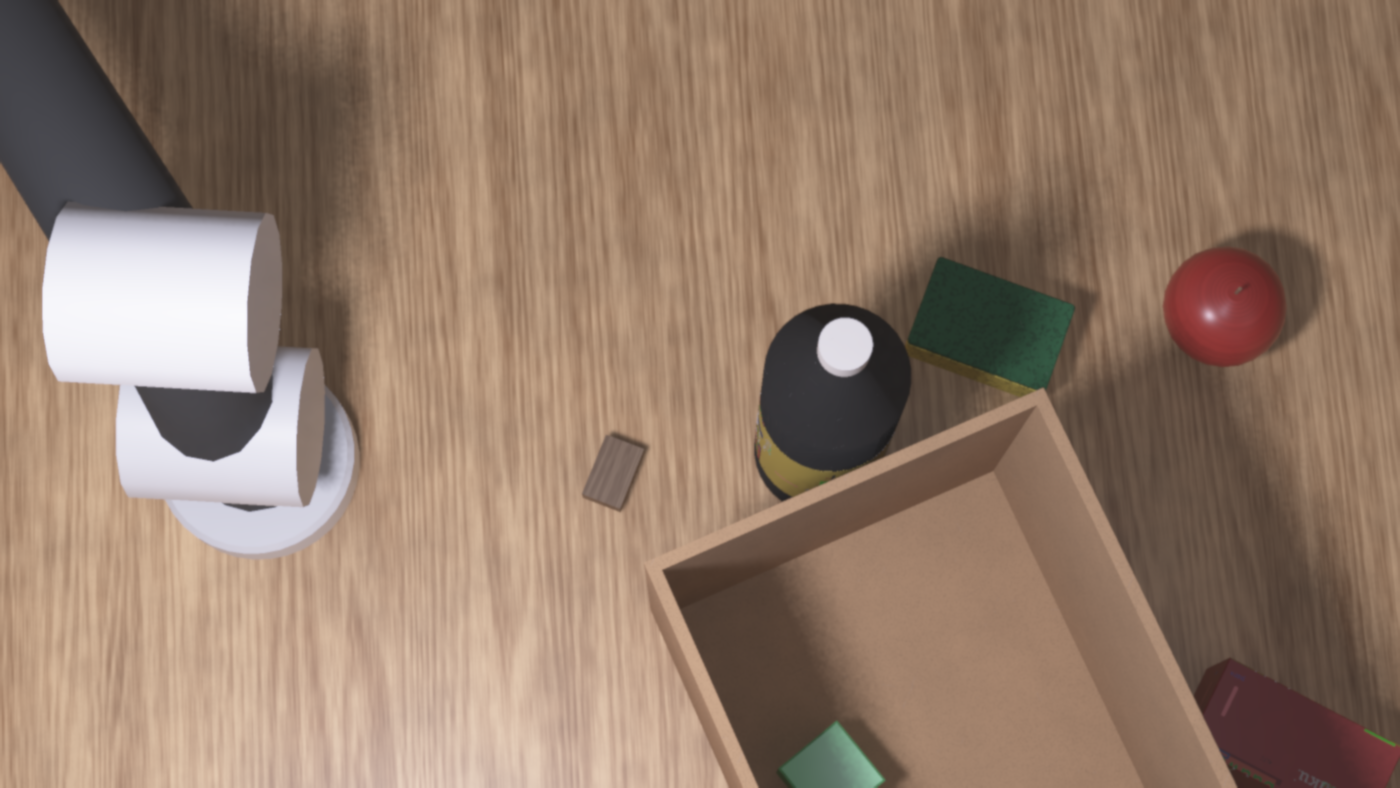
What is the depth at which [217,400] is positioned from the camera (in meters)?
1.395

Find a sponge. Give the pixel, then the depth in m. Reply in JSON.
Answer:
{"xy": [989, 329], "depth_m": 1.638}

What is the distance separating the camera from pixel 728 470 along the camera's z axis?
1.657 m

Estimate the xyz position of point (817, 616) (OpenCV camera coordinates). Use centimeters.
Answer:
(7.9, 15.0, 163.3)

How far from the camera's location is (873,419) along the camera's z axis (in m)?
1.412

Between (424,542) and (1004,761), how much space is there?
0.417 meters

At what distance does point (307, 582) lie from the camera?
164.0 centimetres

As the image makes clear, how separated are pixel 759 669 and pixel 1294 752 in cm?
35.1

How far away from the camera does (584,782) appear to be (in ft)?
5.289

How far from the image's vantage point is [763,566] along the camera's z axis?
1.609 metres

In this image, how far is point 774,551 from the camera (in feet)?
5.120

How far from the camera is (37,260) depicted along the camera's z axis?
168.8 centimetres

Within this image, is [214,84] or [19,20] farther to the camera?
[214,84]

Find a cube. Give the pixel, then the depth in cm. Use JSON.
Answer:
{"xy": [830, 764], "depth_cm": 156.3}

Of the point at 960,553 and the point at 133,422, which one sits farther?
the point at 960,553

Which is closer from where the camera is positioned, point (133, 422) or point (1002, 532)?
point (133, 422)

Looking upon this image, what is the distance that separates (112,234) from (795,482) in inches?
18.81

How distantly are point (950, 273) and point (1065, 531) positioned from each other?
0.728 ft

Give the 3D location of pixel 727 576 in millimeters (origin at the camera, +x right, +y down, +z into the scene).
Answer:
(18, 119, 1578)
